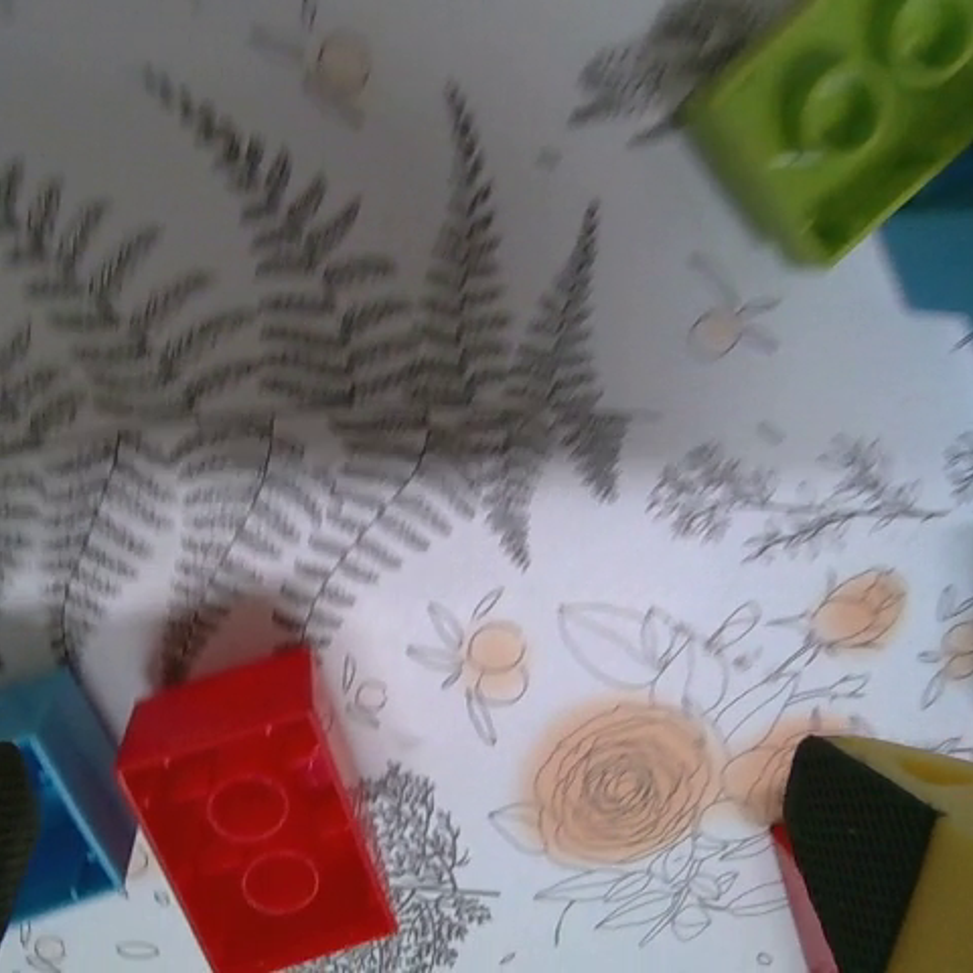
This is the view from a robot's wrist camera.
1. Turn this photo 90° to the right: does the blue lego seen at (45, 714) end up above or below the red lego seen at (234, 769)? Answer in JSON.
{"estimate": "above"}
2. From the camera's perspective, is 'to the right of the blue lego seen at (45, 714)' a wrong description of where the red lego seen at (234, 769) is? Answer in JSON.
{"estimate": "no"}
